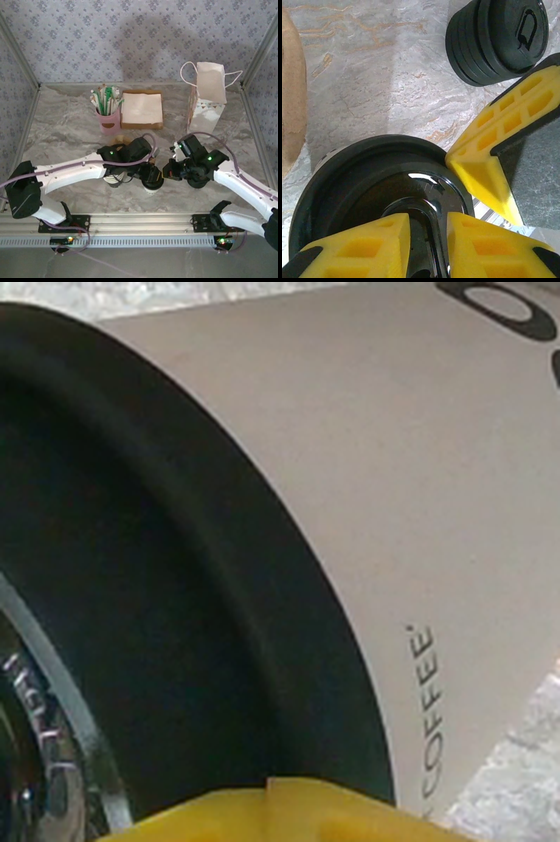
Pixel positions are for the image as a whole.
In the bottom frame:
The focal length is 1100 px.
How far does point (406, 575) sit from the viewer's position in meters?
0.112

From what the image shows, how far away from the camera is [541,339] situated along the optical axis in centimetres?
15.9

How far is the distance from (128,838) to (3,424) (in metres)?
0.043

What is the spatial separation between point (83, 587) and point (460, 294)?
0.089 meters

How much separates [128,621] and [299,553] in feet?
0.057

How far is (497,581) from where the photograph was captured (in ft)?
0.412

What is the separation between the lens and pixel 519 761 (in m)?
0.224

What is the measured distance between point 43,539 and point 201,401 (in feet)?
0.070

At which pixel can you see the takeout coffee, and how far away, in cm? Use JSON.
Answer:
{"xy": [479, 502], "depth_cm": 12.6}

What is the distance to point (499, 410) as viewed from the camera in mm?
138

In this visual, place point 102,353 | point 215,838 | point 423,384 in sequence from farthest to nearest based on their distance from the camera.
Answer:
point 423,384 → point 102,353 → point 215,838

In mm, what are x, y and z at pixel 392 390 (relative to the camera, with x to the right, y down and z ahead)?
(13, -20, 126)

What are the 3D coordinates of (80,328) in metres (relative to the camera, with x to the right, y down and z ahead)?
(-0.020, -0.024, 0.110)

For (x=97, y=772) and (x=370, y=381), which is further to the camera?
(x=370, y=381)

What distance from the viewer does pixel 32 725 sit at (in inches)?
4.03

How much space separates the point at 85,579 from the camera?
96 mm

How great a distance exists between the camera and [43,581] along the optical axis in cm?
9.5

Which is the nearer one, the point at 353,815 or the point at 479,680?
the point at 353,815
